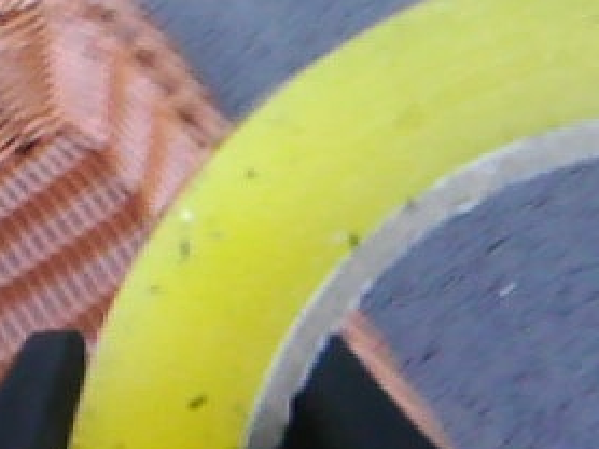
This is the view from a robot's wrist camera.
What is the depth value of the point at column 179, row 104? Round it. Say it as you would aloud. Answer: Thirty-three centimetres
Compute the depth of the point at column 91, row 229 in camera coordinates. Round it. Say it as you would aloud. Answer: Thirty-seven centimetres
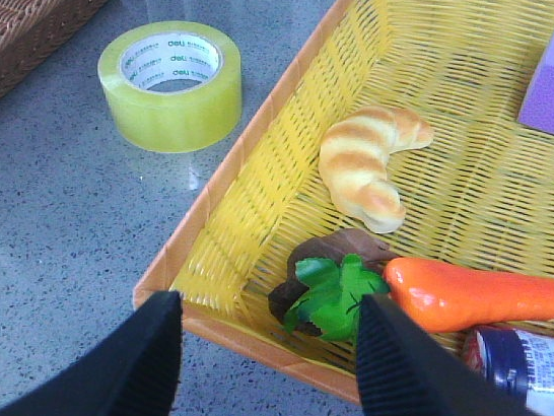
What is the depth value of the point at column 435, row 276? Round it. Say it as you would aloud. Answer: Twenty-seven centimetres
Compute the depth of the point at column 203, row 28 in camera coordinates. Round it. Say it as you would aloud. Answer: Forty-two centimetres
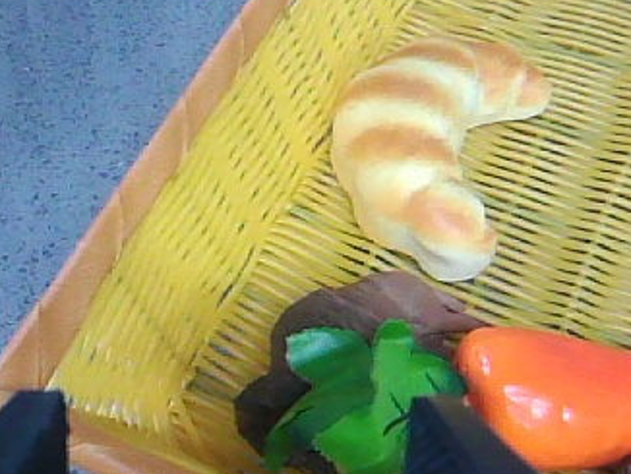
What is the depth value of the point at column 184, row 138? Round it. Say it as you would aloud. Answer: Twenty-nine centimetres
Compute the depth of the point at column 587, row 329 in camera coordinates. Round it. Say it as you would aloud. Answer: Thirty-four centimetres
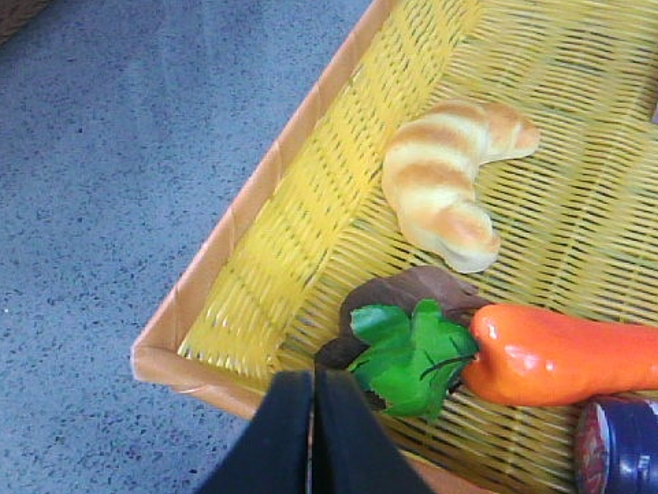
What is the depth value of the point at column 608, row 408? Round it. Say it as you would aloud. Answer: Twenty-six centimetres
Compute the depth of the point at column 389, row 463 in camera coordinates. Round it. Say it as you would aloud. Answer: Eight centimetres
